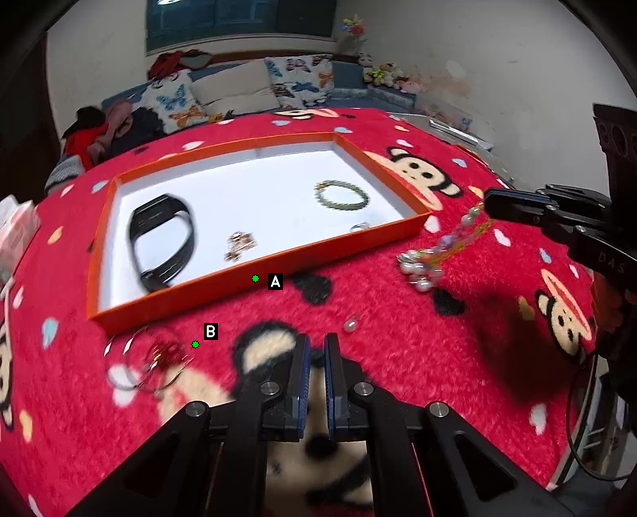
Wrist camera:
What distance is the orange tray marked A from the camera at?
The z-distance from the camera to the orange tray marked A is 6.5 inches.

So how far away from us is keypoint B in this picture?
Keypoint B lies at roughly 5.6 inches from the camera.

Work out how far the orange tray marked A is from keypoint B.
The distance from the orange tray marked A to keypoint B is 2.4 inches.

